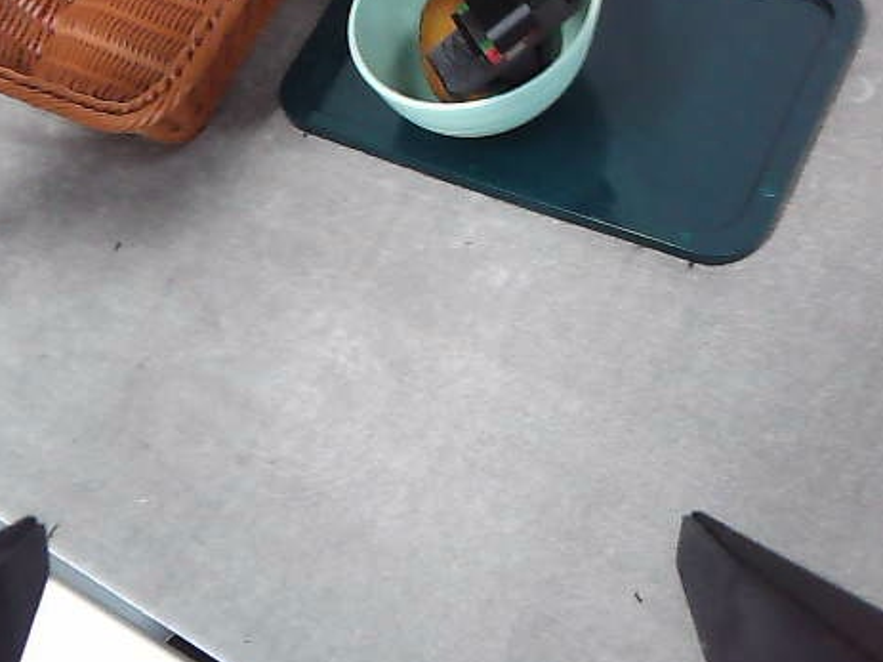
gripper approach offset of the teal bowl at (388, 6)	14 inches
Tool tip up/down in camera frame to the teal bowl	up
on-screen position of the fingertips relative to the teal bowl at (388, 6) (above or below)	below
